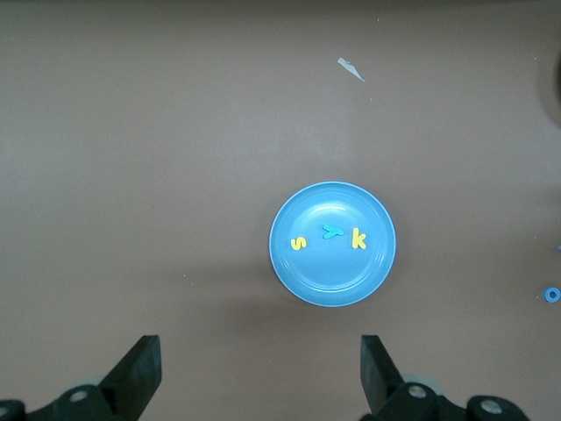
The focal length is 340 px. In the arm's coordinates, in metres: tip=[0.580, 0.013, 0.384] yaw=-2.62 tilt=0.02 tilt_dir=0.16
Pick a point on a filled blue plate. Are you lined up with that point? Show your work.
Filled blue plate: at (333, 281)
Spot straight below the gripper: (281, 234)
Error right in the image ≈ 0.082 m
Error up in the image ≈ -0.080 m
Image right, in the arm's axes = (cos(yaw), sin(yaw)) = (cos(-2.62), sin(-2.62)) = (-0.867, -0.498)
Image up, in the arm's axes = (-sin(yaw), cos(yaw)) = (0.498, -0.867)
Move = error right × image right + error up × image up = 0.082 × (-0.867, -0.498) + (-0.080) × (0.498, -0.867) = (-0.111, 0.029) m
Goal = tip + move = (0.580, 0.013) + (-0.111, 0.029) = (0.469, 0.042) m
Distance to move = √((-0.111)² + 0.029²) = 0.115 m
Lined up (within 0.02 m)? 0.115 ≥ 0.02, so no
